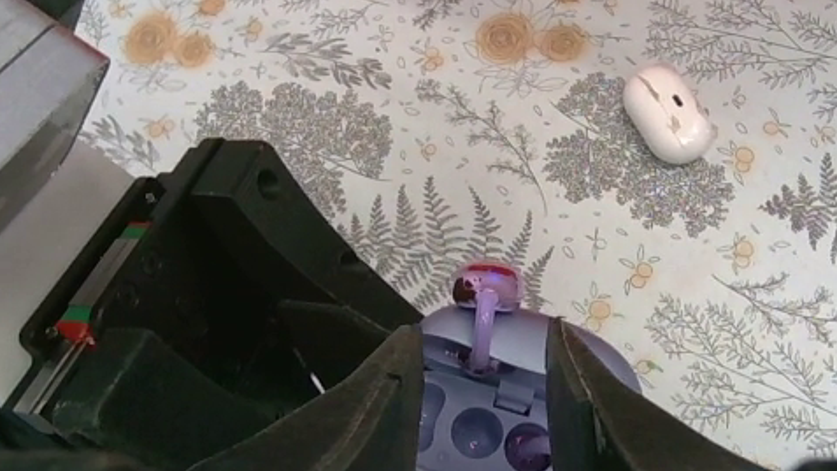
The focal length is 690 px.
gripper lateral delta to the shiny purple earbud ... Right 2 millimetres.
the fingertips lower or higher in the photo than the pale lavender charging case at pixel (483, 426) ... Higher.
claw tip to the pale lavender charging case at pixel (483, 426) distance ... 39 millimetres.
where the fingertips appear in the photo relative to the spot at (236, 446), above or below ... Above.
